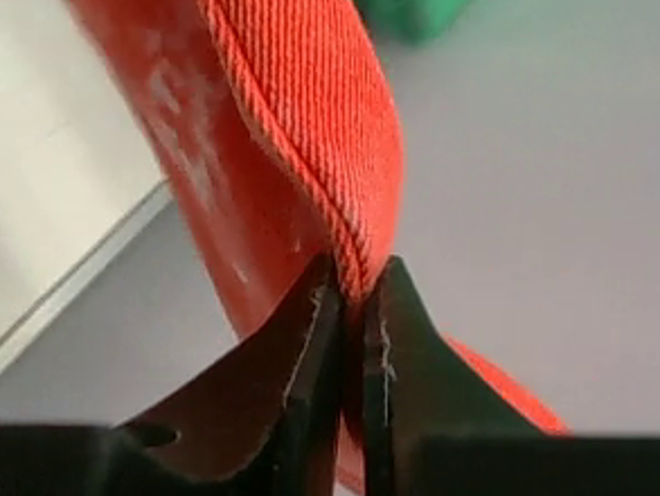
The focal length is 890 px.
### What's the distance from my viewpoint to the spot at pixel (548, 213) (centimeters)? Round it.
Estimated at 38 cm.

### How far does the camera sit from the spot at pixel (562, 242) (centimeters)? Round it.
About 37 cm.

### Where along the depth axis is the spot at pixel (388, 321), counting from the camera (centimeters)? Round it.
The spot at pixel (388, 321) sits about 11 cm away.

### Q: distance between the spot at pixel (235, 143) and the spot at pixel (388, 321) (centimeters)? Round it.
Around 4 cm.

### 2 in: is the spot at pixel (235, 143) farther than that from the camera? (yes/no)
Yes

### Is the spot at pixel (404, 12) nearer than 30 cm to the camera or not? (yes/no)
No

